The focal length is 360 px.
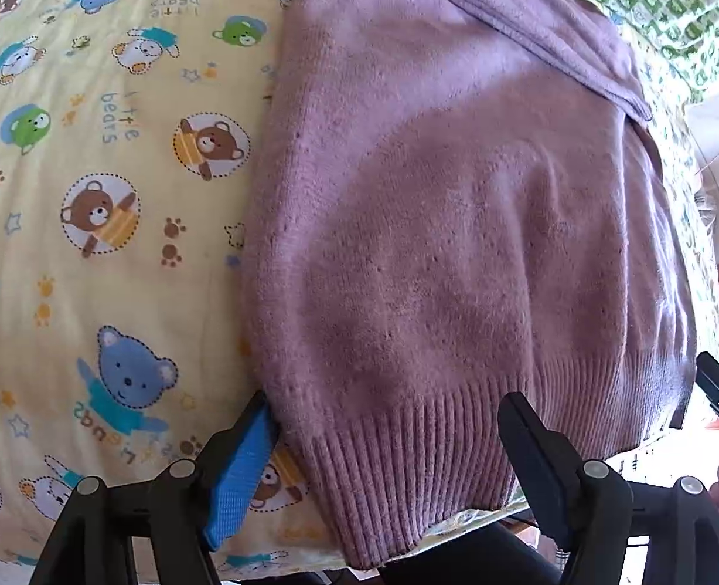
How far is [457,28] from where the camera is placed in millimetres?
198

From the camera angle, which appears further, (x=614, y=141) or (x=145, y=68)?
(x=614, y=141)

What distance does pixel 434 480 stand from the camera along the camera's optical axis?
12.3cm

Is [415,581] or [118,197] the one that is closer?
[118,197]

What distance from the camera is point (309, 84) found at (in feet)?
0.450

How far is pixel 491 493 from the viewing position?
0.415ft

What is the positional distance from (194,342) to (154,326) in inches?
0.60

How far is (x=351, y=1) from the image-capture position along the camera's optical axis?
16.1 cm

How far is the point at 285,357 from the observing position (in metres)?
0.111

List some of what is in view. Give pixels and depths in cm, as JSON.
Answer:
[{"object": "mauve knitted sweater", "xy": [456, 229], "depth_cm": 14.8}]

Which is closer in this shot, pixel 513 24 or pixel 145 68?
pixel 145 68

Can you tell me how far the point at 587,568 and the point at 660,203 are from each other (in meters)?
0.422

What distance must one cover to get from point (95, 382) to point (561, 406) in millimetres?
208

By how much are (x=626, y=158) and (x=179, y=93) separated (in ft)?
1.258

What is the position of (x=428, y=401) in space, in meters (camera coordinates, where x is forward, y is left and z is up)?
(0.123, -0.024, -0.039)

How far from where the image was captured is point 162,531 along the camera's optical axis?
5.3 cm

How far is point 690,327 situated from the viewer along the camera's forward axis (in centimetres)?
25.6

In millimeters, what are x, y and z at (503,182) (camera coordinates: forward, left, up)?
(170, -73, 57)
